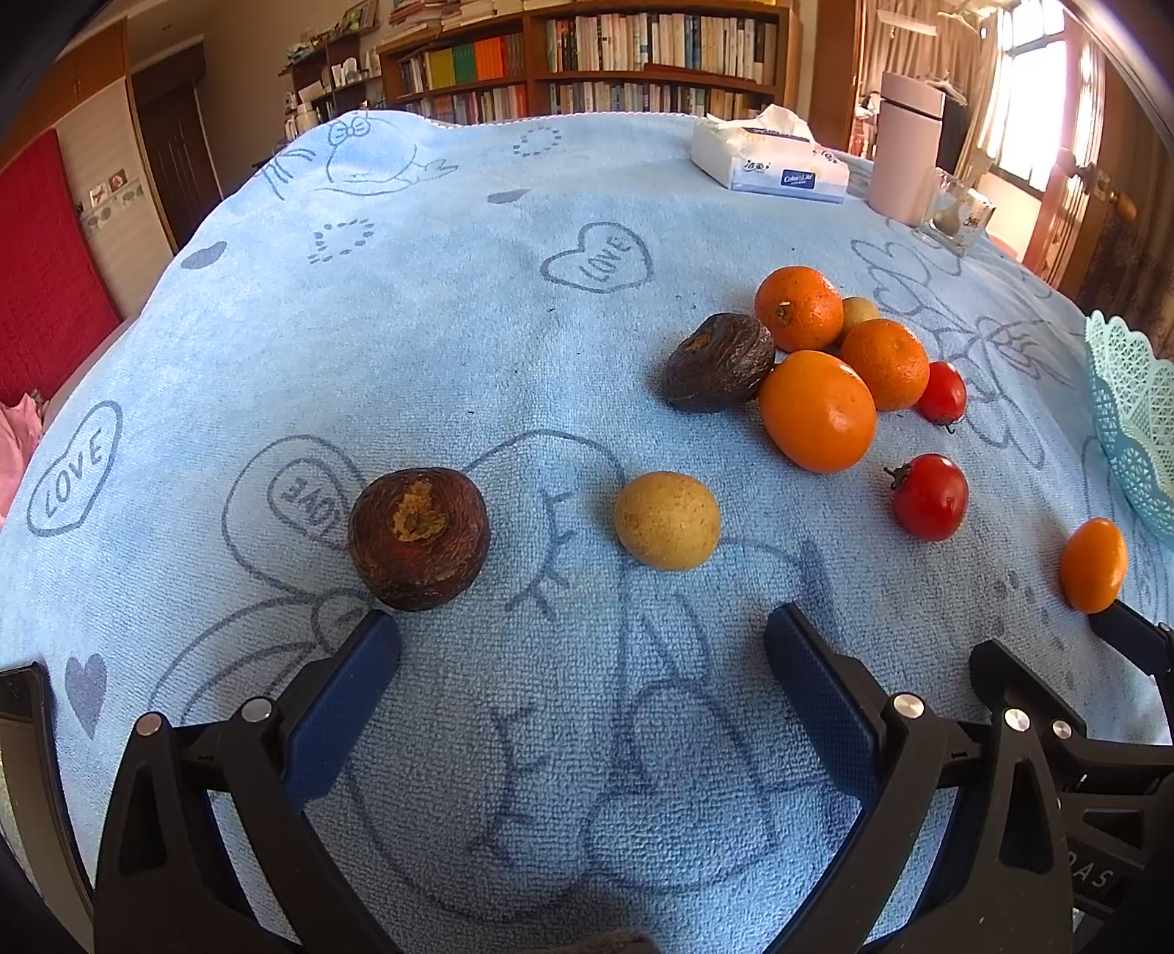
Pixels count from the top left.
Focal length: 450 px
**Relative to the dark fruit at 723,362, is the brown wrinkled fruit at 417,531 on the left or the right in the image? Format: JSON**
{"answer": "left"}

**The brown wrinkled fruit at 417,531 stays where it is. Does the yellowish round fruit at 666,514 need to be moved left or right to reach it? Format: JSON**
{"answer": "left"}

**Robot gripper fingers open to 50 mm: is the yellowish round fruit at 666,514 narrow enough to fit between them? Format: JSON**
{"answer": true}

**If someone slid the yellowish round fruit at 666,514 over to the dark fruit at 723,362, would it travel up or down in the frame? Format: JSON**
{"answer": "up"}

